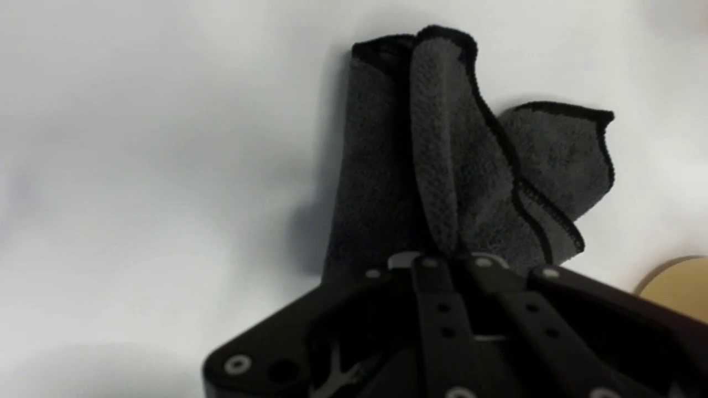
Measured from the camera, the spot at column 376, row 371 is 88 mm away.
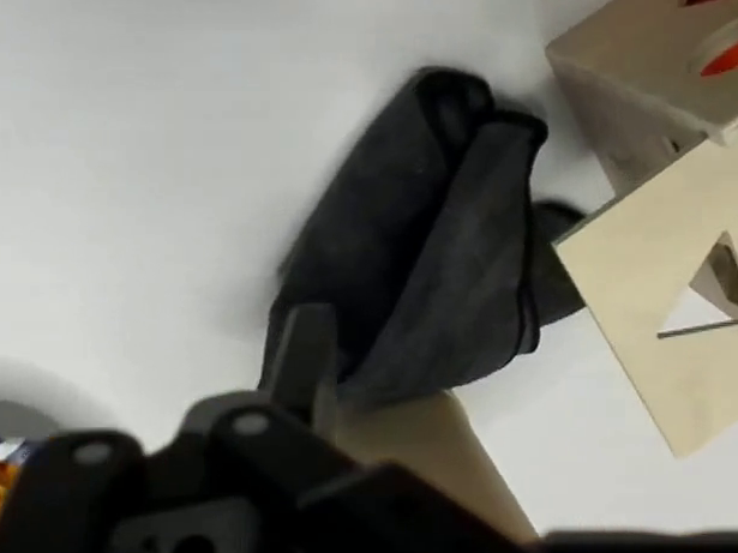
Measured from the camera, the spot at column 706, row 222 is 318 mm away.
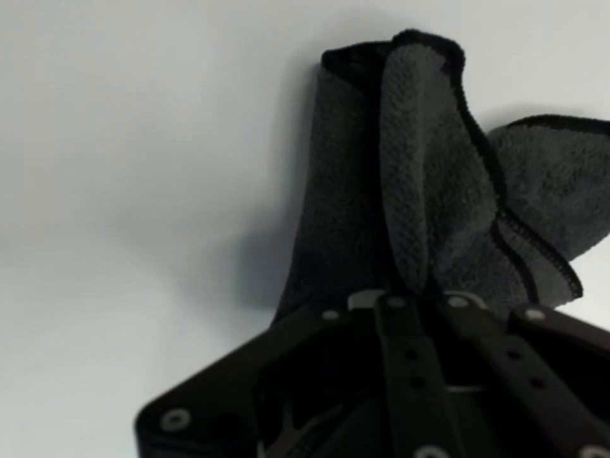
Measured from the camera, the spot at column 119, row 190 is 220 mm away.
